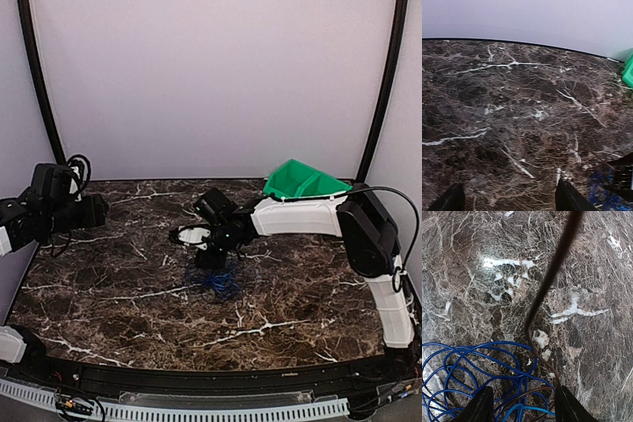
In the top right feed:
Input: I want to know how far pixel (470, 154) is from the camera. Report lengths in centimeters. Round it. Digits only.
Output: 29
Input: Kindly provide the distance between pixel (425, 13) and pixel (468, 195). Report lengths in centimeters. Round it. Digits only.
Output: 48
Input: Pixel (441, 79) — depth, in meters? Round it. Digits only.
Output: 0.36
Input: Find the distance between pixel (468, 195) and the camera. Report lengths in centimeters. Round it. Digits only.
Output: 25
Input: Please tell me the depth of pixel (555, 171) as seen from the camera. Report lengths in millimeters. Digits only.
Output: 321
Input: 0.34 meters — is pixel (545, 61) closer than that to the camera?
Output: no
